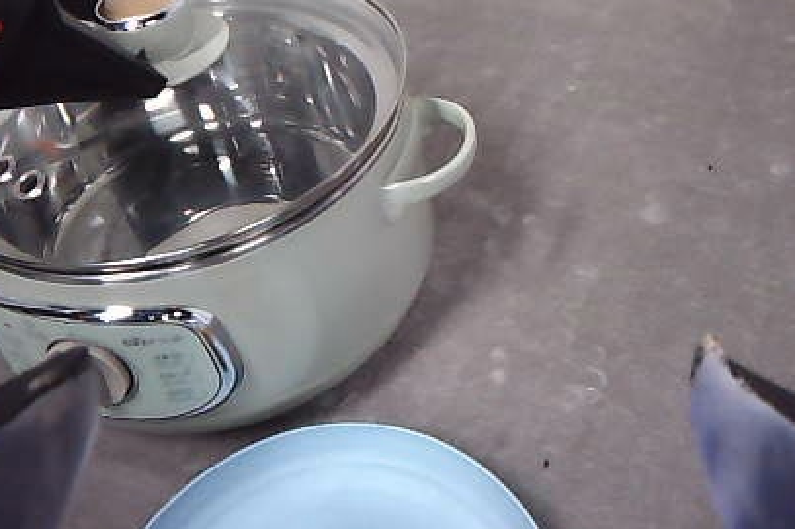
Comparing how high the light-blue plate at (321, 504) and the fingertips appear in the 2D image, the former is lower.
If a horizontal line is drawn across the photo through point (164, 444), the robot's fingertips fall above it.
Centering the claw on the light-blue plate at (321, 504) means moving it 3.4 cm left and 21.3 cm down.
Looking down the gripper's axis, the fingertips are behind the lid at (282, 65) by 38.3 cm.
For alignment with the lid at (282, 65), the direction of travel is left.
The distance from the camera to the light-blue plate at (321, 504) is 41.7 cm.
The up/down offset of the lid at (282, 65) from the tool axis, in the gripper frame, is 3.8 cm down.
